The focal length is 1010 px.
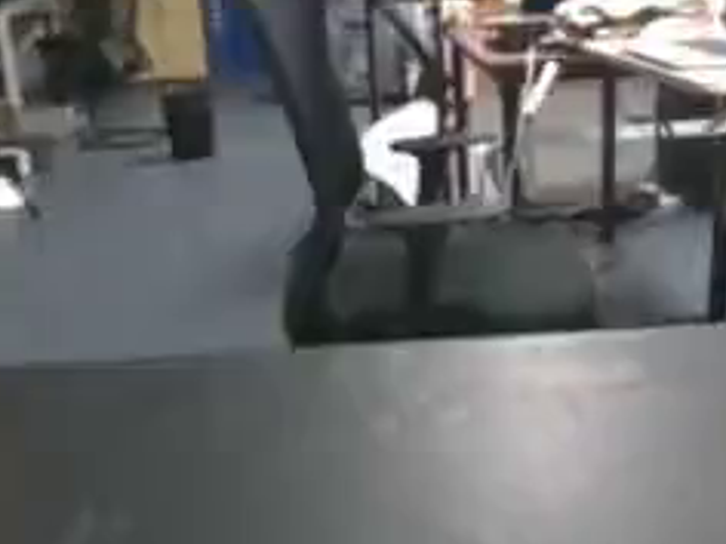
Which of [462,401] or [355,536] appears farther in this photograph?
[462,401]

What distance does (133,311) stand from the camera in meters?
3.26

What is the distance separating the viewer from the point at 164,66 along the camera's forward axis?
268.84 inches

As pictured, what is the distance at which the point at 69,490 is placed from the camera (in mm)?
493

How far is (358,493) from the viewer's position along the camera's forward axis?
0.47 m

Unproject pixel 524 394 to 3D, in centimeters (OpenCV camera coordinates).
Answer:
(9.0, 6.9, 55.7)

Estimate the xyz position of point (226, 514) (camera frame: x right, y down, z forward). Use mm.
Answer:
(-64, 113, 459)

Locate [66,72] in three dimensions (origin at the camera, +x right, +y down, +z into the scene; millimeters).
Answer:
(-1981, -1319, 6798)

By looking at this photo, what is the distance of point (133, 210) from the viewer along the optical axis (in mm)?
4498

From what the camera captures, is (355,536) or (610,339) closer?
(355,536)

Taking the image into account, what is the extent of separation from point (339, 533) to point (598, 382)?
19.8cm

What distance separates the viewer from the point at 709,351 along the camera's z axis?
59.3 cm

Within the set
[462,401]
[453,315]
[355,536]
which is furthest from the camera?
[453,315]

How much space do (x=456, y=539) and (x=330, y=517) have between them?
2.37 inches

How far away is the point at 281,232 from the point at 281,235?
51mm

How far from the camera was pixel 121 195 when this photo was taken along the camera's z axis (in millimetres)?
4780

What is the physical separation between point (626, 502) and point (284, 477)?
164mm

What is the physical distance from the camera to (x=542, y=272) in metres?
1.83

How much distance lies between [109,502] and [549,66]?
186.6 centimetres

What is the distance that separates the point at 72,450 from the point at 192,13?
257.70 inches

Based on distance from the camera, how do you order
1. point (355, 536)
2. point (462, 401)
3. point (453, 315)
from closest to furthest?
point (355, 536) < point (462, 401) < point (453, 315)

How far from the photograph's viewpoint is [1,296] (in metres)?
3.48
